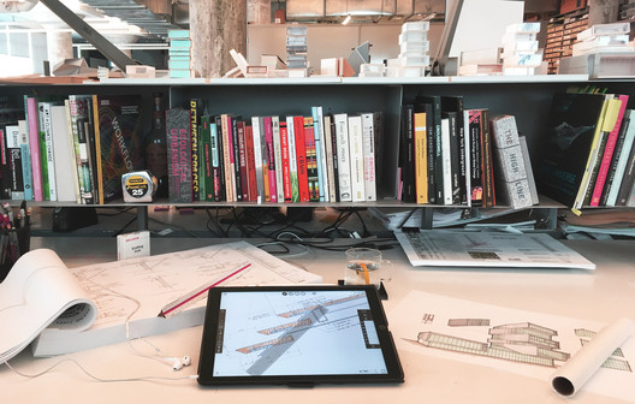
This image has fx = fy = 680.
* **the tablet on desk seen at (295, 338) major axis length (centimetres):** 30.9
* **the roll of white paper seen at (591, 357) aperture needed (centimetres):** 4.1
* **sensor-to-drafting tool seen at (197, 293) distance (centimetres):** 123.1
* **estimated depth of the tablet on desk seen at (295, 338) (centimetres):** 112.1
